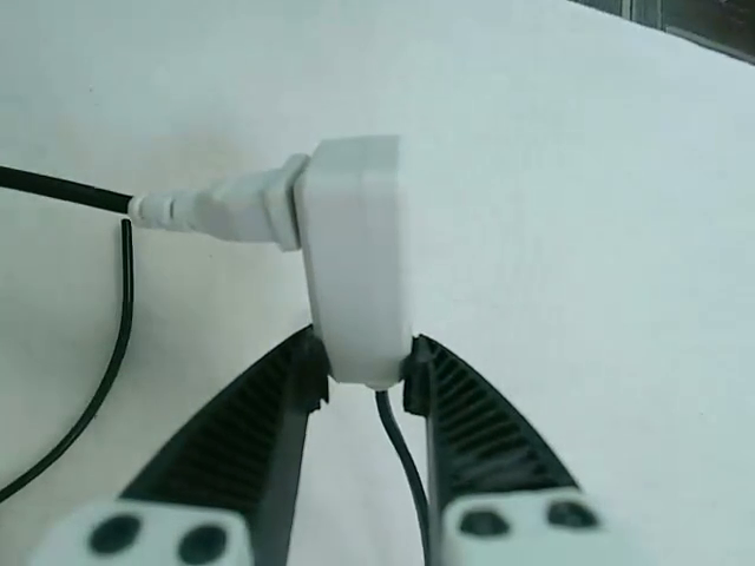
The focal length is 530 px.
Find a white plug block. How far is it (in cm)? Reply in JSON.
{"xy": [347, 193], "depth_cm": 10.4}
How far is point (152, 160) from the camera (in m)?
0.199
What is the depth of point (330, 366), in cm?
12.6
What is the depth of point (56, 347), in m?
0.177
